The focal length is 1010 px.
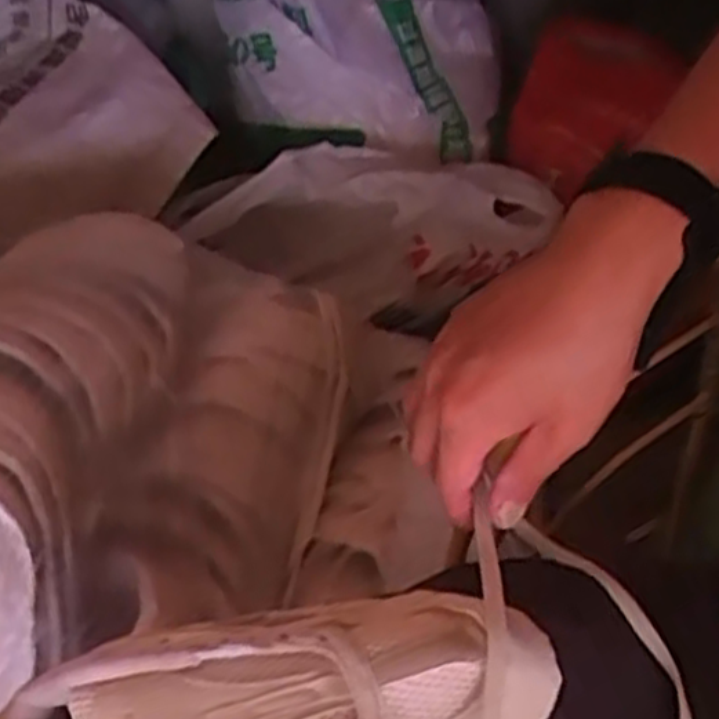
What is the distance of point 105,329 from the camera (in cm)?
73.8

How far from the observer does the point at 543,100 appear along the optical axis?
3.702ft

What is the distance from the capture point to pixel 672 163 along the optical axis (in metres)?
0.43

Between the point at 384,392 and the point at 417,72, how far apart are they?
1.342ft

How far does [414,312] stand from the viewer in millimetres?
1145

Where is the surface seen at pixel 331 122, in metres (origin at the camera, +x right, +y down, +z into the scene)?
(-0.033, -0.279, 1.186)

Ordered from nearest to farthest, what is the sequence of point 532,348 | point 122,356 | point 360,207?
point 532,348
point 122,356
point 360,207

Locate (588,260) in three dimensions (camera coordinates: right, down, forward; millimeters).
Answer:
(95, -41, 417)

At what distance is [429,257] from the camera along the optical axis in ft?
3.54

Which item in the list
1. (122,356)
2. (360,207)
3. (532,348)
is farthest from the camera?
(360,207)

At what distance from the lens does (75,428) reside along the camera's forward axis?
0.66 m

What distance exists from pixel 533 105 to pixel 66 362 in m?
0.67

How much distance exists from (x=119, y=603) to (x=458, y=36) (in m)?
0.76

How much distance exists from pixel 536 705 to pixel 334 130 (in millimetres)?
873

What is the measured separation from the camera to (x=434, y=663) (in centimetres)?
41.3

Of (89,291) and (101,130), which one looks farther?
(101,130)

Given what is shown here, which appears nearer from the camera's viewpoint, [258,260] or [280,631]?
[280,631]

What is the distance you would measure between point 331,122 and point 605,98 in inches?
12.32

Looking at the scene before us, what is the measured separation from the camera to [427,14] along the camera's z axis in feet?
3.60

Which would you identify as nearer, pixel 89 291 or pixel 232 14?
pixel 89 291

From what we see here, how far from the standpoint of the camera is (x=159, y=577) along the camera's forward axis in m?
0.65

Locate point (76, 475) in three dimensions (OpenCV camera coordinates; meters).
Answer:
(-0.179, 0.073, 0.635)
